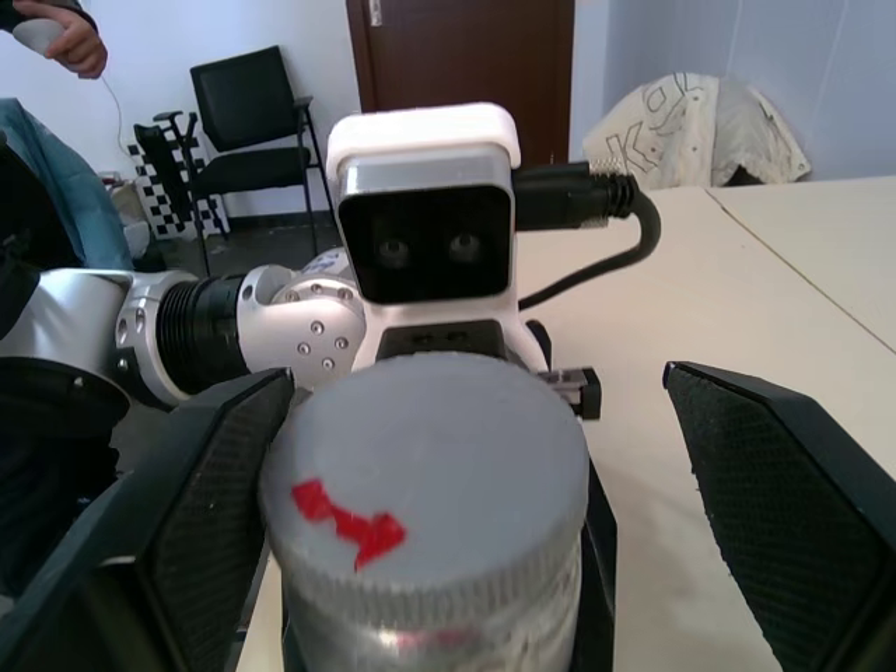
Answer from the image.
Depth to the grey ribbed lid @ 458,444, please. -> 8.1 centimeters
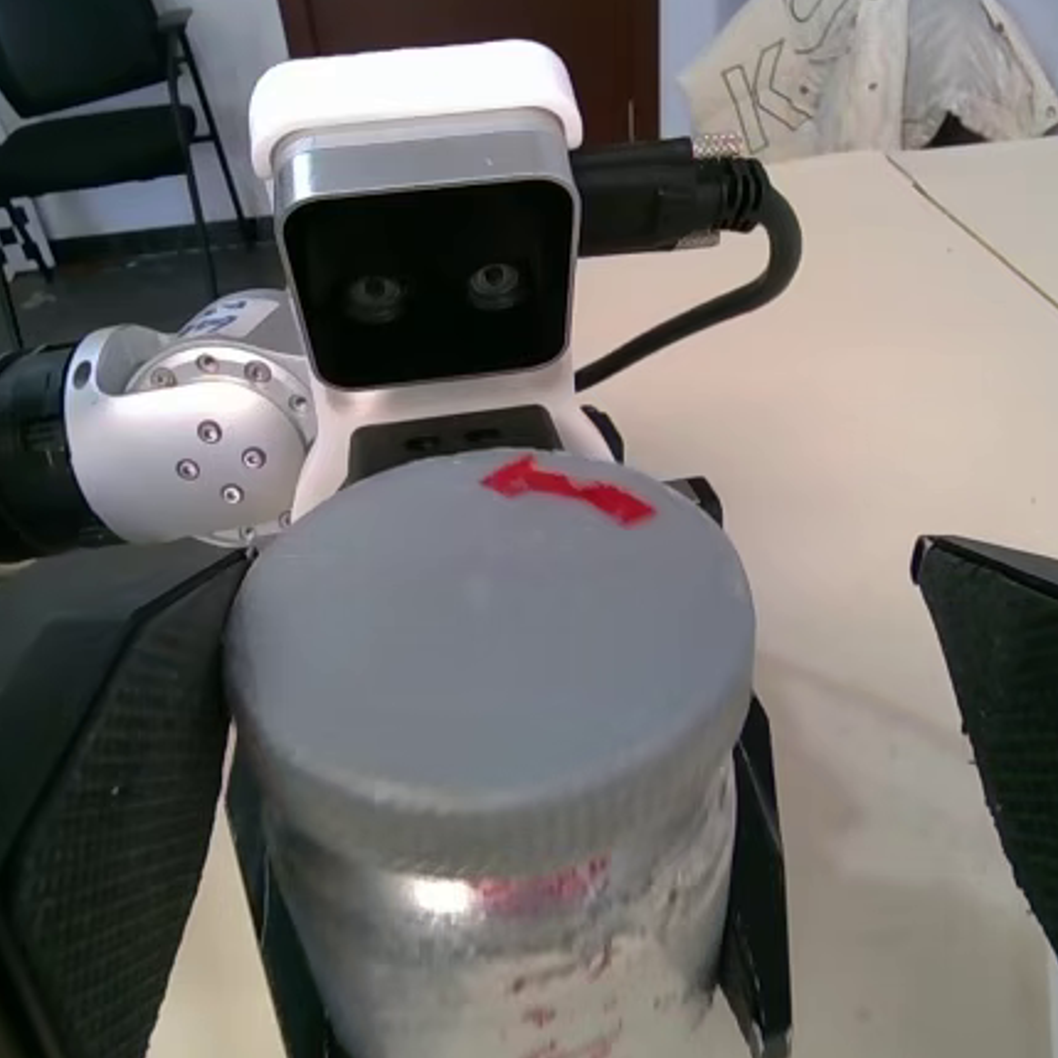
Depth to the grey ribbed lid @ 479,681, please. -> 8.2 centimeters
